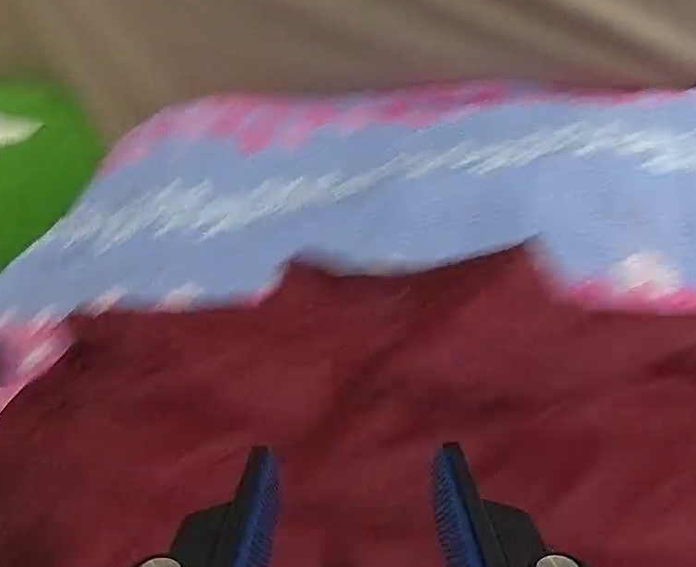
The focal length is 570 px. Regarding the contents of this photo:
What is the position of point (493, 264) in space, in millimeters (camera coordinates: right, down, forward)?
(93, -13, 356)

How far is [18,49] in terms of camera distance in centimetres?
69.5

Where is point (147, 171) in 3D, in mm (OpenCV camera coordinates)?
(-242, -137, 650)

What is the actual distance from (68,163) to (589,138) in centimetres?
66.4

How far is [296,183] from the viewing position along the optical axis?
60.8 centimetres

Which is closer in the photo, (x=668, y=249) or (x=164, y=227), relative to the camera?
(x=668, y=249)

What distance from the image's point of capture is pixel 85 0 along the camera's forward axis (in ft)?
2.033

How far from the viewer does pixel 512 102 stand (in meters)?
0.567

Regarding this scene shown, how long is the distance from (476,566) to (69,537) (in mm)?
247

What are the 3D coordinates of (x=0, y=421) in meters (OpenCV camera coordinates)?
(-0.239, 0.091, 0.328)

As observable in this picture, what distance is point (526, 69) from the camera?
540mm

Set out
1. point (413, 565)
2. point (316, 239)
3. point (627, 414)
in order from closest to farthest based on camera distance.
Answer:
1. point (413, 565)
2. point (627, 414)
3. point (316, 239)

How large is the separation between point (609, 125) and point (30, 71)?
0.779m

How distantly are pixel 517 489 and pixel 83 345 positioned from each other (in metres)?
0.322

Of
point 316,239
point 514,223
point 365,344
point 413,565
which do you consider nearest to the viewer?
point 413,565

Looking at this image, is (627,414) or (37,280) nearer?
(627,414)

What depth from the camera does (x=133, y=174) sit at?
2.155 ft

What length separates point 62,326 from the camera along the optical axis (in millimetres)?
524

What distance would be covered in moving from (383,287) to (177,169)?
0.373 metres

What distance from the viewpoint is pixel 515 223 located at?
41.2 centimetres

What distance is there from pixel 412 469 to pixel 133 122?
2.207ft

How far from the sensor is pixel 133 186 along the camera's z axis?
2.126 ft

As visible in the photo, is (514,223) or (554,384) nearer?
(554,384)
